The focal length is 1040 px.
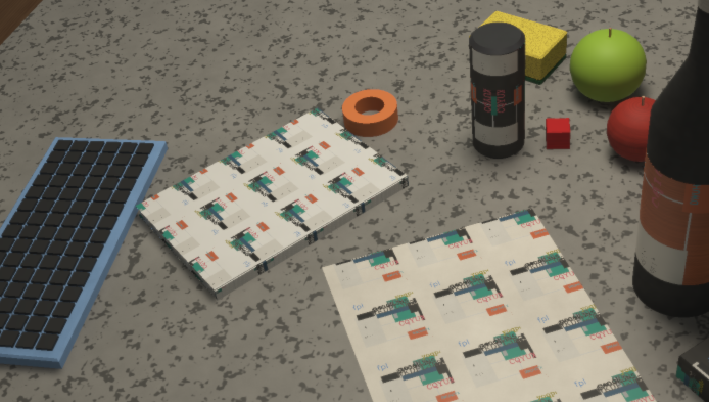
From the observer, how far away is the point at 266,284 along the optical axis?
0.962 metres

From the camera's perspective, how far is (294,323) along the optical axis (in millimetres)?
923

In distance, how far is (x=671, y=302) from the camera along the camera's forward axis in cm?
87.5

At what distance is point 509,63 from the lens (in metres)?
0.976

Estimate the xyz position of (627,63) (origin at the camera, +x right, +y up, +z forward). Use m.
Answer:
(0.277, 0.139, 1.057)

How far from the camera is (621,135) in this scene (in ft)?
3.290

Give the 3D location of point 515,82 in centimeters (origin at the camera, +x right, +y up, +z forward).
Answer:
(15.3, 11.3, 99.4)

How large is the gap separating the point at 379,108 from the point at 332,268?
0.236m

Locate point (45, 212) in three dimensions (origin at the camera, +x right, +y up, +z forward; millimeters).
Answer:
(-313, -11, 1047)

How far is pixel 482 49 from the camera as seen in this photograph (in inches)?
38.29

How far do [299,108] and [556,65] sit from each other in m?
0.288

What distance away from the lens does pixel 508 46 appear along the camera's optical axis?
969 mm

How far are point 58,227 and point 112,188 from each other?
0.225 ft

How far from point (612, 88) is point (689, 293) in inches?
11.00

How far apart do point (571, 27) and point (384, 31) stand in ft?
0.720

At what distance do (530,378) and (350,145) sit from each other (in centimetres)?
33.6

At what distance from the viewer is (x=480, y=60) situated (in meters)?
0.980

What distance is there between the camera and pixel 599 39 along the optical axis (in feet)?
3.513
